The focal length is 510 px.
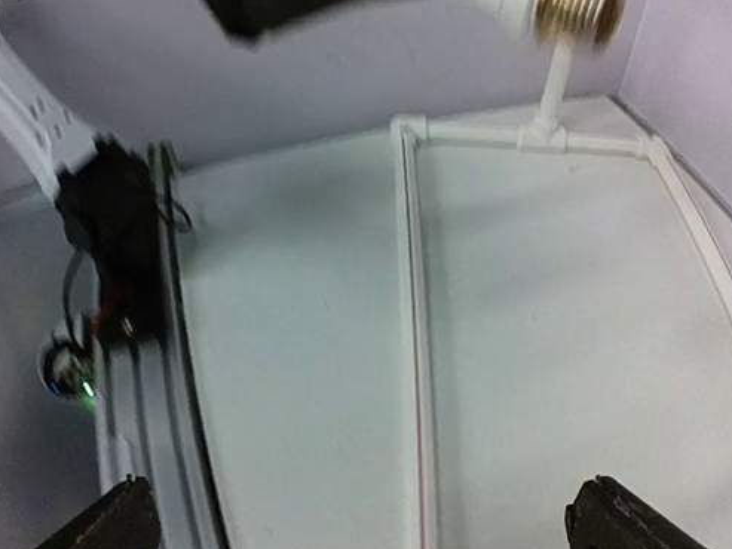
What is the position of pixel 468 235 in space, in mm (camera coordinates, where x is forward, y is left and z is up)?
(571, -116, 44)

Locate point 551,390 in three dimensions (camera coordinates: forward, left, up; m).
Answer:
(0.444, -0.171, -0.108)

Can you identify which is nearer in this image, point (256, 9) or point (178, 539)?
point (256, 9)

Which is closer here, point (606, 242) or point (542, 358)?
point (542, 358)

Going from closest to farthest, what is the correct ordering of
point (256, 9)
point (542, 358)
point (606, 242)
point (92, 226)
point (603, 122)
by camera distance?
point (256, 9), point (92, 226), point (542, 358), point (606, 242), point (603, 122)

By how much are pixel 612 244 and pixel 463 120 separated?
0.297 meters

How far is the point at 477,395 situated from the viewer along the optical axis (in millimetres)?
443

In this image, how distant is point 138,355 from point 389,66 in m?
0.495

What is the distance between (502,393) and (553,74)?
1.375 feet

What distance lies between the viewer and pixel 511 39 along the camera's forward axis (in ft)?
2.295

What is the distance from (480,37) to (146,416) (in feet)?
2.140

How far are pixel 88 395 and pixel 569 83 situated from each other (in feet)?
2.653

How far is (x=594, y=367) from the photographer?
458 millimetres

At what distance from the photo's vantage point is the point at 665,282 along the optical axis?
0.522 metres

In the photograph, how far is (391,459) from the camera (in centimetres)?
40.9

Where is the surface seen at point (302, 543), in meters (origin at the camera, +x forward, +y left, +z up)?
(0.364, 0.050, -0.212)

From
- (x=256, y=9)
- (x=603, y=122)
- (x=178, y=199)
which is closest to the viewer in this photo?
(x=256, y=9)

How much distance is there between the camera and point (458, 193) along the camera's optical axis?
2.014 feet

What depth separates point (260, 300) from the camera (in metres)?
0.514

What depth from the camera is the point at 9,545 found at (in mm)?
332

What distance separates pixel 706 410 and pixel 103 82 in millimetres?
767

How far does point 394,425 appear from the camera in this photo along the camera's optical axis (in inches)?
16.88

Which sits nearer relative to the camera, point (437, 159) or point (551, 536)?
point (551, 536)
